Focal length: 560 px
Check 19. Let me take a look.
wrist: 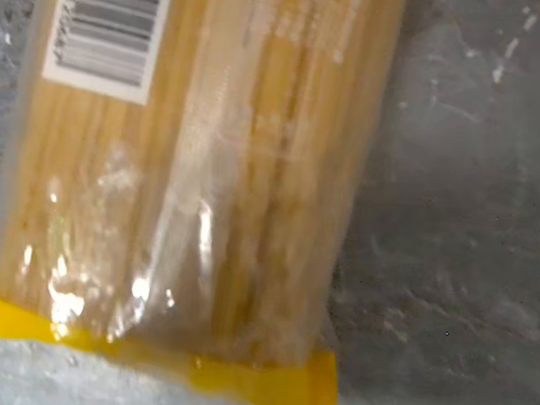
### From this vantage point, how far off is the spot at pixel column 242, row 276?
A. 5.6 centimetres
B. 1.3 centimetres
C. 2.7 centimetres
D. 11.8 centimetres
D.

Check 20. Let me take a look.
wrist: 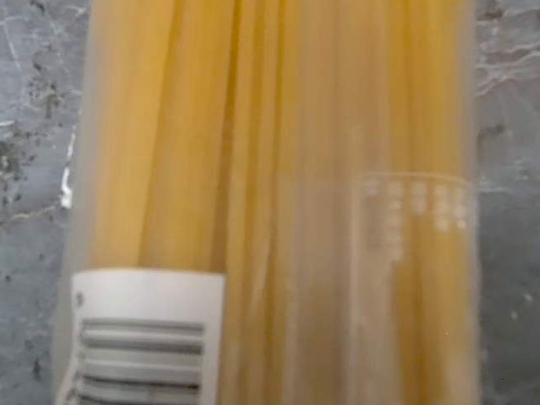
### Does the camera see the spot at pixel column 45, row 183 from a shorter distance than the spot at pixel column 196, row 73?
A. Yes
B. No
B.

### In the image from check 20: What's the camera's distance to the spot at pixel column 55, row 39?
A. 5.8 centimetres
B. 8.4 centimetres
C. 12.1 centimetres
C.

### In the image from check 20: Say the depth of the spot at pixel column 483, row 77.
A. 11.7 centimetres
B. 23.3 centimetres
A.

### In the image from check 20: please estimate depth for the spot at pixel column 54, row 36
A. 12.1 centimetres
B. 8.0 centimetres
A.

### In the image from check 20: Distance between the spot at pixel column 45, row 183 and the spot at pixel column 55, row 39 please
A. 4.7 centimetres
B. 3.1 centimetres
B.

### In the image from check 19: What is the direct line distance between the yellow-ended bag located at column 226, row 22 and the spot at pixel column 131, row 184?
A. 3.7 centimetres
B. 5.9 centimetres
A.

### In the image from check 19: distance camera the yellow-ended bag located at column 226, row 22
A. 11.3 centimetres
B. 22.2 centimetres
A.

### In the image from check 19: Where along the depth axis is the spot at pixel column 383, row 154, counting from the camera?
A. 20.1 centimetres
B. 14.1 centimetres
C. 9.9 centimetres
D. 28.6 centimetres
B.

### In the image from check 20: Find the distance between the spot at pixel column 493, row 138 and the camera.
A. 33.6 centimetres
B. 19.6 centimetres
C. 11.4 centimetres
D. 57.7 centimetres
C.

